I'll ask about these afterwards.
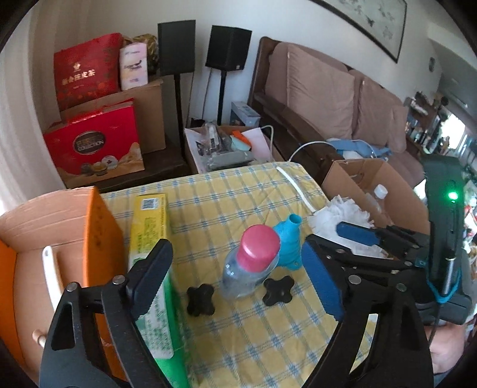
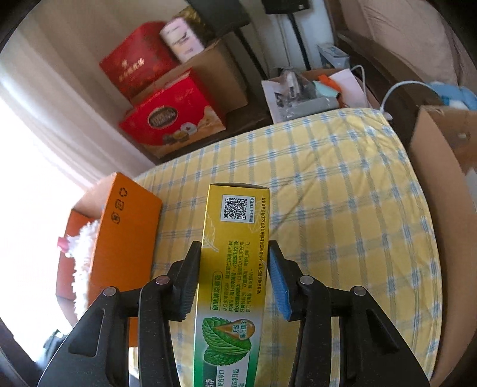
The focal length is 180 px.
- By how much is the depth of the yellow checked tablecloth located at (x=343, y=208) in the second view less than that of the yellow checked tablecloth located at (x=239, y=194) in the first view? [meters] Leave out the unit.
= 0.148
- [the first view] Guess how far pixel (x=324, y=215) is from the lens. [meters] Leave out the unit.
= 0.255
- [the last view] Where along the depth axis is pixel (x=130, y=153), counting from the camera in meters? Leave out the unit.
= 0.527
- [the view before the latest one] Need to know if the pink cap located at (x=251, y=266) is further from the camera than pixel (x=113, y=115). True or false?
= false
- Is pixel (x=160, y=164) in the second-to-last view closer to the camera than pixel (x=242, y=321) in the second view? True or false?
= false
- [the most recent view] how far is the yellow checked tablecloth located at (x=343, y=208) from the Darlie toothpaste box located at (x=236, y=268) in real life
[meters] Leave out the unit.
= 0.137
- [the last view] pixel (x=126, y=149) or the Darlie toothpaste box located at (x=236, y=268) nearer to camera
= Darlie toothpaste box located at (x=236, y=268)
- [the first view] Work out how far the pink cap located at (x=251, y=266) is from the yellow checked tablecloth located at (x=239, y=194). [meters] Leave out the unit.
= 0.200
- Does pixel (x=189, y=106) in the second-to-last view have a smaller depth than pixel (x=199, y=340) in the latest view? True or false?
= false
